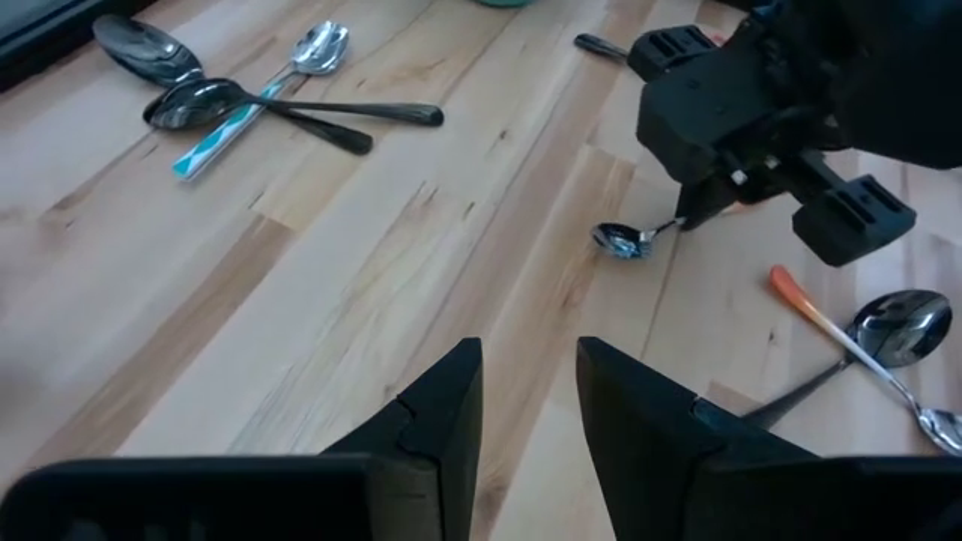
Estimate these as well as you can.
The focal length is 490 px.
Is the dark-handled spoon @ [899, 325] less than 50 cm from the gripper's fingertips?
Yes.
